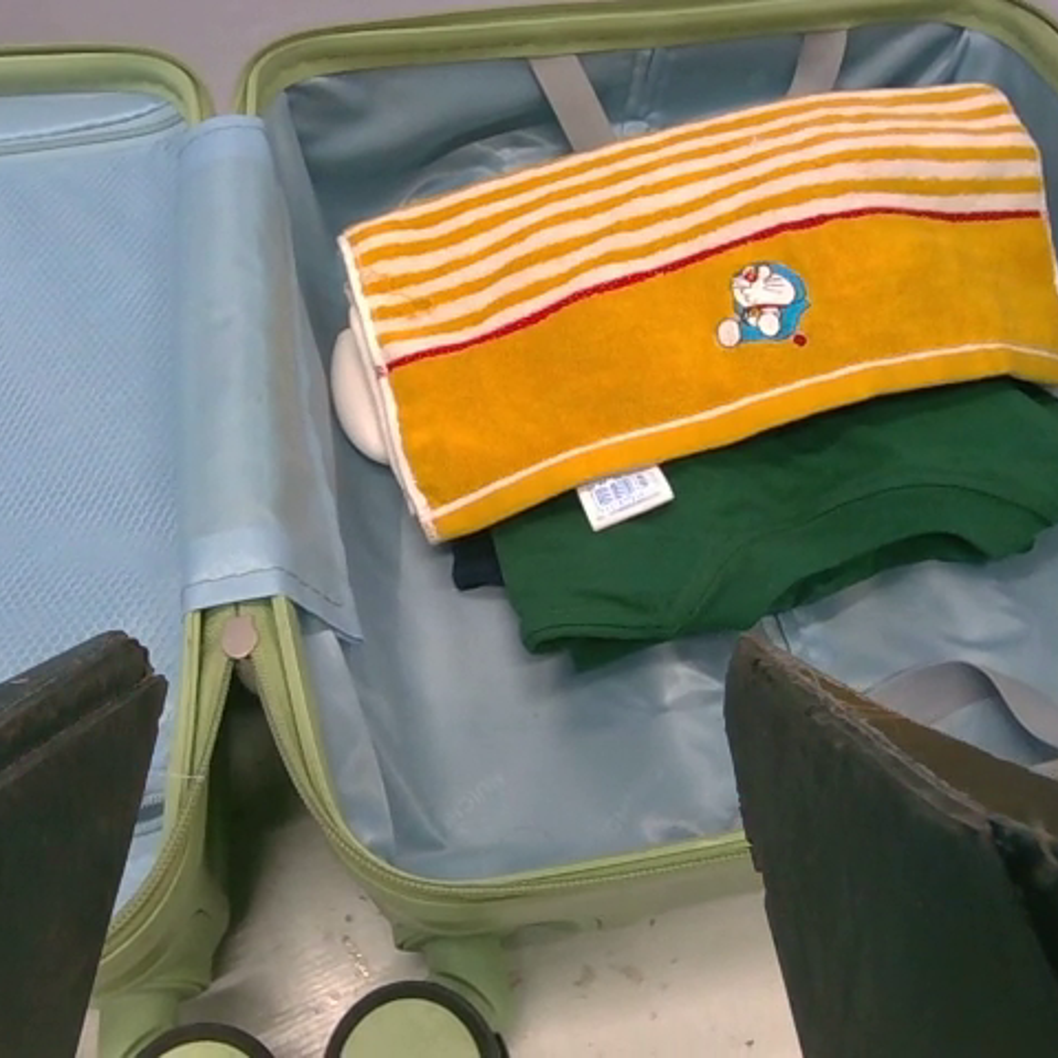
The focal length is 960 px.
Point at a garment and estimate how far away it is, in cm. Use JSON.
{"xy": [814, 519], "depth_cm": 38.6}
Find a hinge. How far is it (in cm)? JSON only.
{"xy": [236, 640], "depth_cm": 28.5}
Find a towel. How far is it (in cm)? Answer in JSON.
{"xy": [728, 309], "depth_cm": 41.1}
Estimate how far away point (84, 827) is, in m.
0.121
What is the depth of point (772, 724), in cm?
12.3
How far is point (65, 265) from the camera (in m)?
0.407
